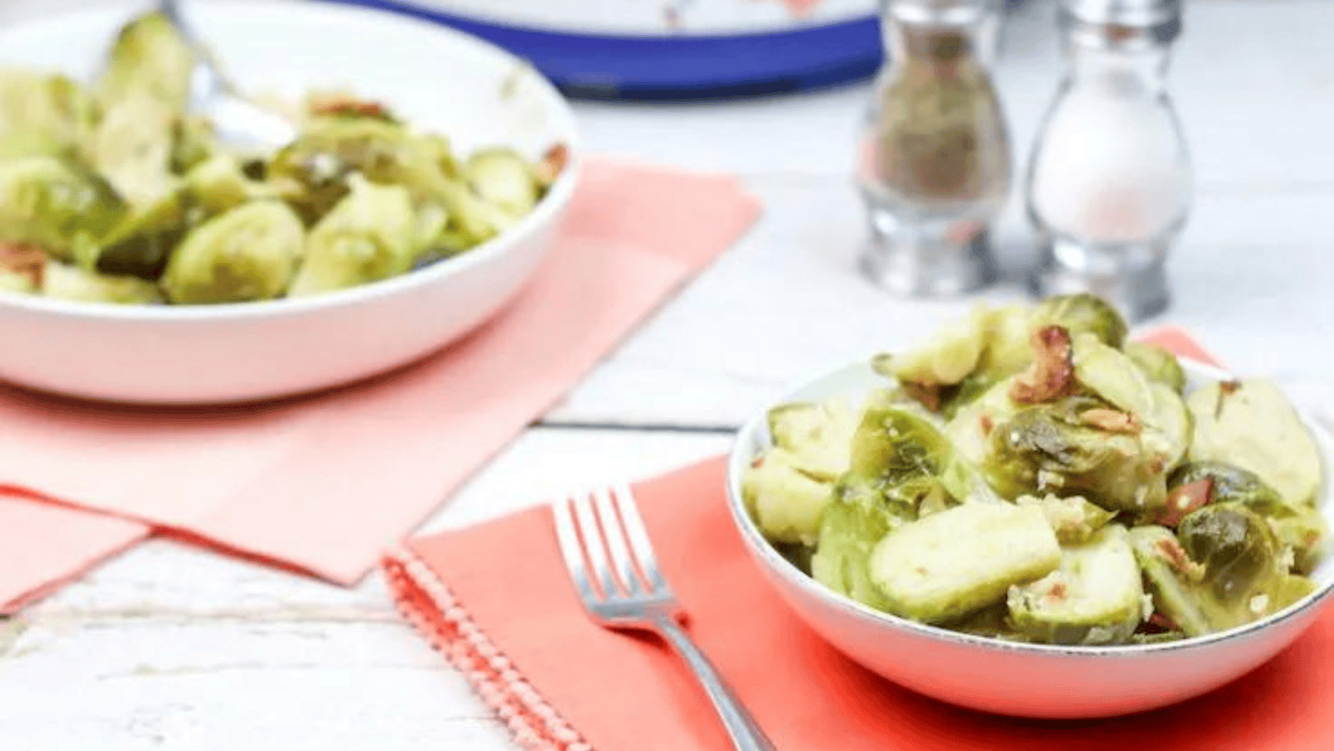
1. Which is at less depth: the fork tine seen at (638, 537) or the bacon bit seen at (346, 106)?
The fork tine is nearer.
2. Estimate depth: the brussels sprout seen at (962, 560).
The brussels sprout seen at (962, 560) sits about 62.3 cm away.
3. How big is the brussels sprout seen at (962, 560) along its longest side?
It comes to about 3.6 cm.
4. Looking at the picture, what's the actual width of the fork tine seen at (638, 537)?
I'd estimate 0.4 cm.
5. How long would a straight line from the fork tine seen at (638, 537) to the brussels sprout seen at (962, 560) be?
Best guess: 10.7 cm.
